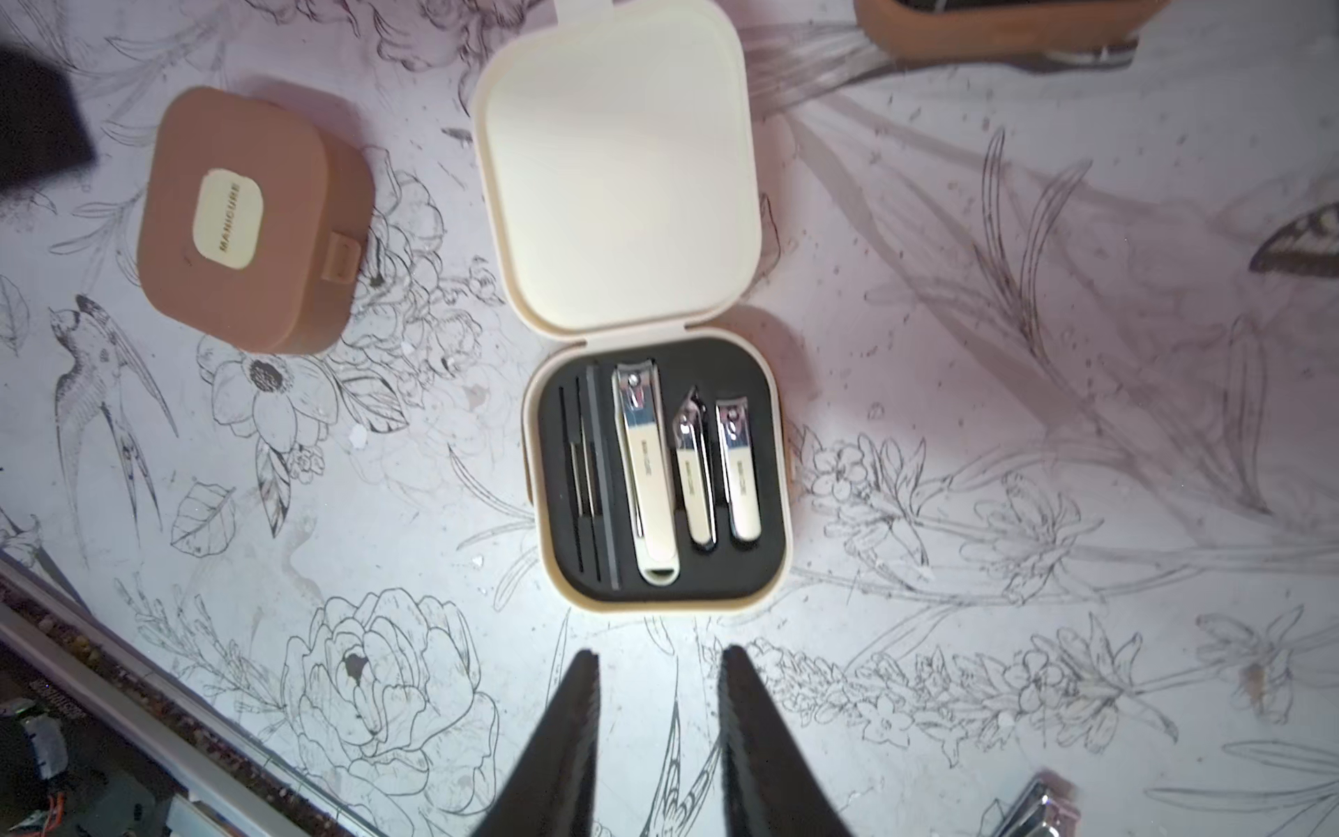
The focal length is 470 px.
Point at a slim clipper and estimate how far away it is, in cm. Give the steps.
Pixel: (732, 411)
Edge pixels: (730, 400), (746, 541)
Size in pixels = √((746 - 730)² + (541 - 400)²) = 142 px
True size ≈ 5.3 cm
Distance = focal length × true size / size in pixels = 470 × 5.3 / 142 = 17.5 cm
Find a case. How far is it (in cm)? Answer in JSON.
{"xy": [611, 100], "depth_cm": 18.7}
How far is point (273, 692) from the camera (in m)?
0.26
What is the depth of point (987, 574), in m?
0.18
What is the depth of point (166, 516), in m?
0.28
